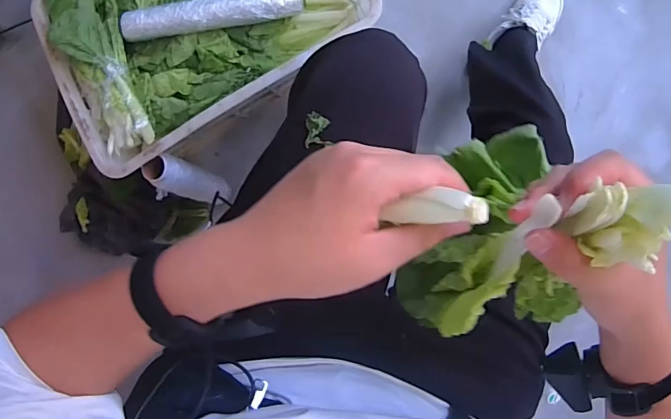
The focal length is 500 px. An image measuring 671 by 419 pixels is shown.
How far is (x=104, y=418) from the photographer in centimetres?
31.2

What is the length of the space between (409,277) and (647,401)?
0.702 feet

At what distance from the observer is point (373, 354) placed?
464 millimetres

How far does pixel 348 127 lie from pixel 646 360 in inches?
13.22

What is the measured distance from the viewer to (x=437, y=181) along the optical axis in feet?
0.872

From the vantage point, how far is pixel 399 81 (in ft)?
1.632

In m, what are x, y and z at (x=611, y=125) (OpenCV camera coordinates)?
(0.647, -0.171, 1.026)

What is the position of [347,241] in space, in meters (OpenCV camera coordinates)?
(0.006, 0.017, 0.264)

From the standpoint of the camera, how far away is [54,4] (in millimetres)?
684

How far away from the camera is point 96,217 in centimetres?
96.2

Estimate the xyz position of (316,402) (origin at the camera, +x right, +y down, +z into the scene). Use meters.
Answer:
(-0.020, 0.171, 0.412)

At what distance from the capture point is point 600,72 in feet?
3.258

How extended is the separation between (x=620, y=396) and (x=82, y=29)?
0.819 meters

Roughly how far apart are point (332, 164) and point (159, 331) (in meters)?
0.155

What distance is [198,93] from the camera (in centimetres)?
75.6

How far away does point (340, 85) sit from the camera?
487 mm
